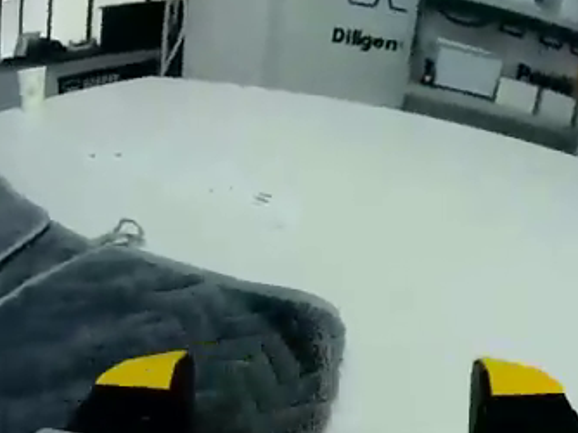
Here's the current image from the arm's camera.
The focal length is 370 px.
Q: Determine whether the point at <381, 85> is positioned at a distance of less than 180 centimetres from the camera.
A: No
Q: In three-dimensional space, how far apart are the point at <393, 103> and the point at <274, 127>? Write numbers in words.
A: Two hundred centimetres
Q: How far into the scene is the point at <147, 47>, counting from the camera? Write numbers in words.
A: Two hundred forty-five centimetres
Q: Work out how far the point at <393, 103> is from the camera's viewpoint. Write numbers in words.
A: Two hundred thirty-three centimetres
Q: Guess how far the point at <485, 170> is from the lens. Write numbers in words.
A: Forty-seven centimetres
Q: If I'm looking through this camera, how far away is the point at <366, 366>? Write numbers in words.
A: Seventeen centimetres
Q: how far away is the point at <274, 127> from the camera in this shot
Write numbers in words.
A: Fifty-seven centimetres
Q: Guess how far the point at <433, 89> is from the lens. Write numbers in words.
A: One hundred seventy-eight centimetres
